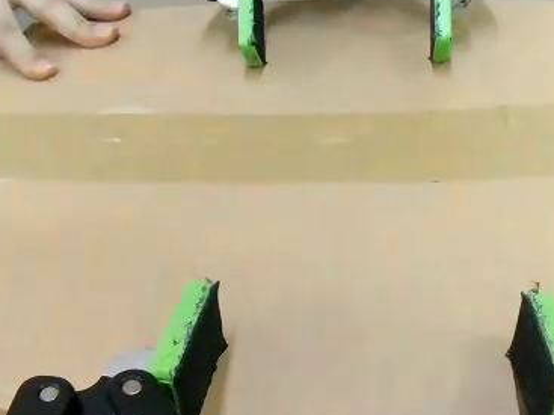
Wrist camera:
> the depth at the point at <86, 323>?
roughly 0.177 m
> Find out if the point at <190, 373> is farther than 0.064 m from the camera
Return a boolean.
true
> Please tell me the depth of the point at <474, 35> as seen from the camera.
roughly 0.258 m
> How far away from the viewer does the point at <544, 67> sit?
roughly 0.233 m
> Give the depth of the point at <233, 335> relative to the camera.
roughly 0.167 m
